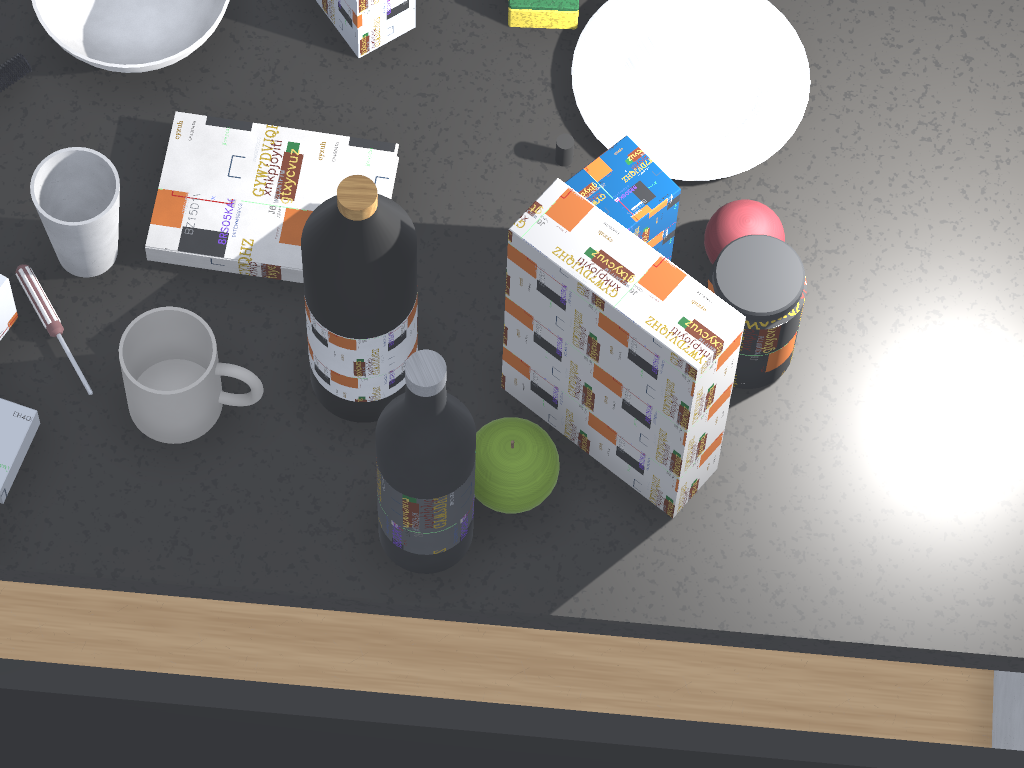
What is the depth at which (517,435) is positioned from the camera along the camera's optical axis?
2695 millimetres

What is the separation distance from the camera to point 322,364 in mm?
2704

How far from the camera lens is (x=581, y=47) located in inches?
114.62

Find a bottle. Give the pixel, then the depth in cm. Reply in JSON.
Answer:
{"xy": [359, 299], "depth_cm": 257.2}

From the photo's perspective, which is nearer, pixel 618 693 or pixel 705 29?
pixel 705 29

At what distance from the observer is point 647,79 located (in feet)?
9.557

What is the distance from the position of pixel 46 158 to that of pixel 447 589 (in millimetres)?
474

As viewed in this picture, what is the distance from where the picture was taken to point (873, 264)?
2.846 m

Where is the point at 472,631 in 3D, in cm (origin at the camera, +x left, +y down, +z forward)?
(4.1, 25.6, 352.0)

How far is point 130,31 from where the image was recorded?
2.922 meters

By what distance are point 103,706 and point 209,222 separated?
741 millimetres

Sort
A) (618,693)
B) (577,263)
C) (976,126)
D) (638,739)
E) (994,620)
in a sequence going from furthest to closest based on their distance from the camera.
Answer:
1. (618,693)
2. (976,126)
3. (994,620)
4. (577,263)
5. (638,739)

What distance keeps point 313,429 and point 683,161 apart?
39.2cm

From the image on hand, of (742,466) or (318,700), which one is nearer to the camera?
(318,700)

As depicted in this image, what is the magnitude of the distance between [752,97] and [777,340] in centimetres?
28.5

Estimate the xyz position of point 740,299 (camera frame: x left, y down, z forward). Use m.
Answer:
(-0.179, -0.066, 2.677)

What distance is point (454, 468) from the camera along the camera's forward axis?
2.552 meters

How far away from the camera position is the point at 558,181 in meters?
2.557
